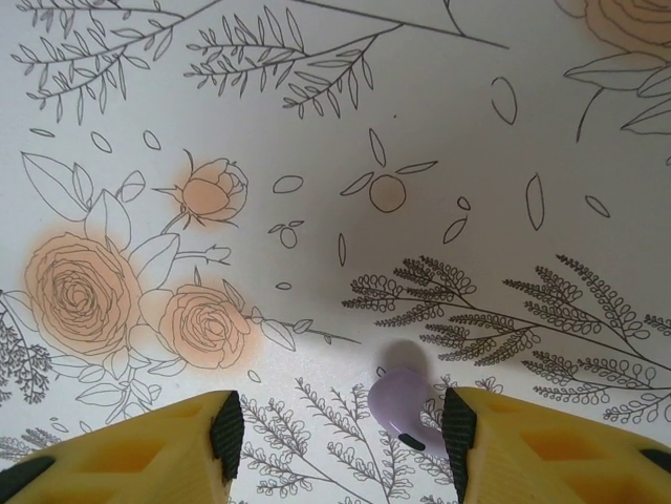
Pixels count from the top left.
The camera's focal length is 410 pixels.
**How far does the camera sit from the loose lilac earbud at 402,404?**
10.6 cm.

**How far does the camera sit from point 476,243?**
10.1 cm.

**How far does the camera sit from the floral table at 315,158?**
10.4 cm.

